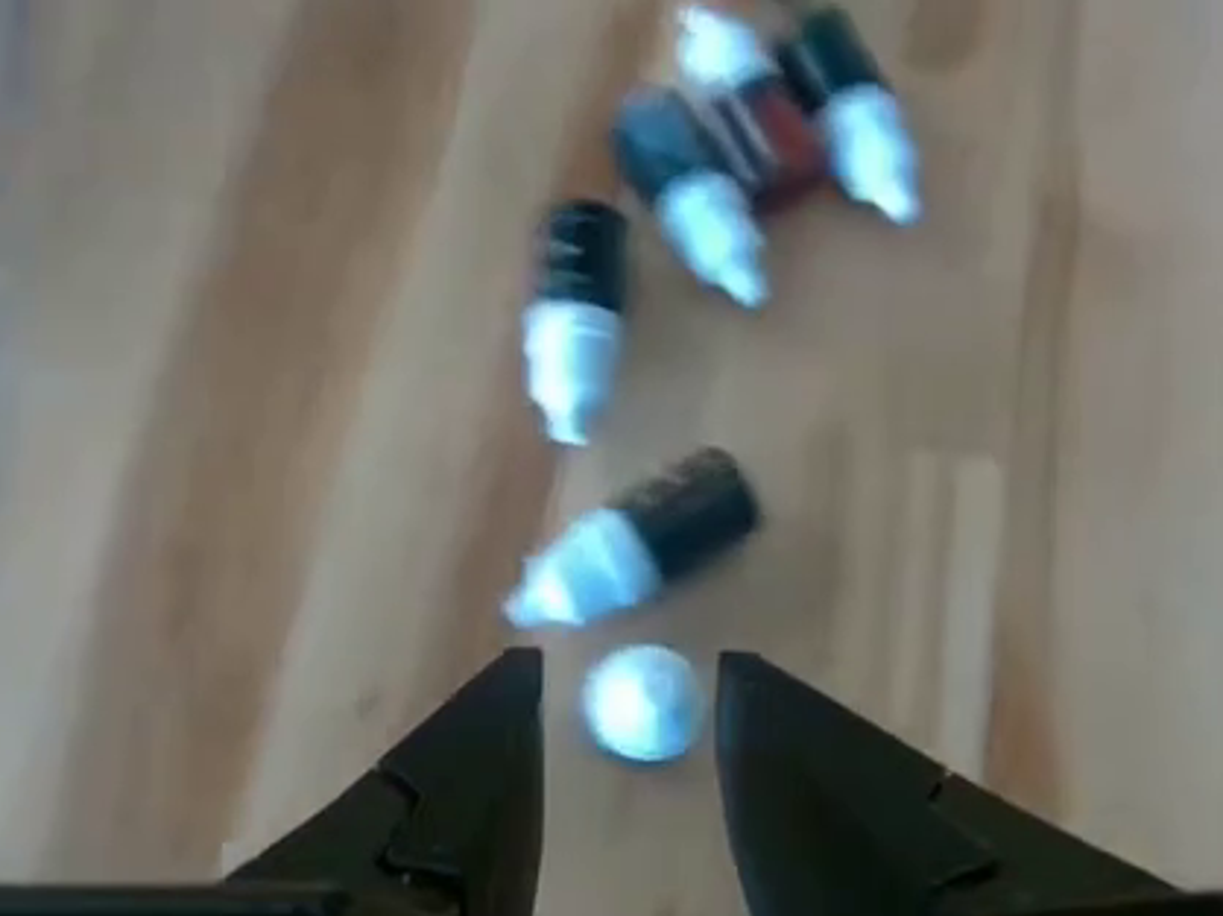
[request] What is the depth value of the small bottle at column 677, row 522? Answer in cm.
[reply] 17.5cm
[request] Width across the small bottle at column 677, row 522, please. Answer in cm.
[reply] 1.9cm
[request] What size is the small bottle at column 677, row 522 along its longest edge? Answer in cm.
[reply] 5.2cm
